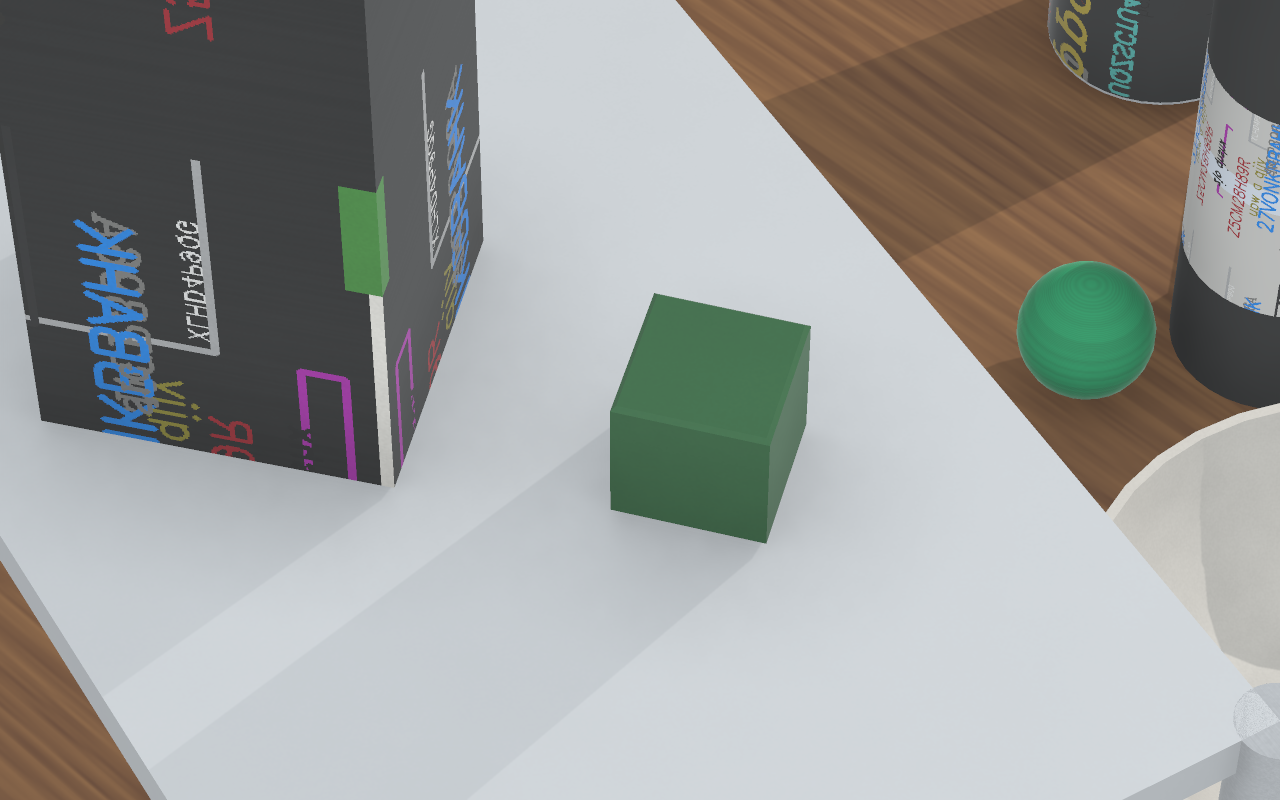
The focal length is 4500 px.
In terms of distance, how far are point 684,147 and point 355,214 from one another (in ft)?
0.463

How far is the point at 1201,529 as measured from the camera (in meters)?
1.235

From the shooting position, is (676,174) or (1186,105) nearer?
(676,174)

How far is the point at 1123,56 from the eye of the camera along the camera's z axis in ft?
4.460

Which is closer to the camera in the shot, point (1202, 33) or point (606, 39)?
point (606, 39)

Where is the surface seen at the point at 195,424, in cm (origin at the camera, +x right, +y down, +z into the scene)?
(-9.1, 0.5, 91.8)

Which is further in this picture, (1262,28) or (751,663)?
(1262,28)

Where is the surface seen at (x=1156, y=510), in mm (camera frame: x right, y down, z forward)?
(140, 30, 1225)

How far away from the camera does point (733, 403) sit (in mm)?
891

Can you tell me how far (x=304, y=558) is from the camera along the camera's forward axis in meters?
0.907

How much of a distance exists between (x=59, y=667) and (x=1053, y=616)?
41.7 cm

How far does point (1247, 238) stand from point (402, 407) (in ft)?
1.325

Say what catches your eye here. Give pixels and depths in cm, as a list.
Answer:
- ball (1086,330): 127.1 cm

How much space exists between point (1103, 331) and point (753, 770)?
0.422m

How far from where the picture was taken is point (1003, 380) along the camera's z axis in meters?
1.305

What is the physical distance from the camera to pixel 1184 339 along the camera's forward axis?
1.302 m

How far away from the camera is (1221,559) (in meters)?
1.239

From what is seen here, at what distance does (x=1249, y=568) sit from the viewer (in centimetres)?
124.2
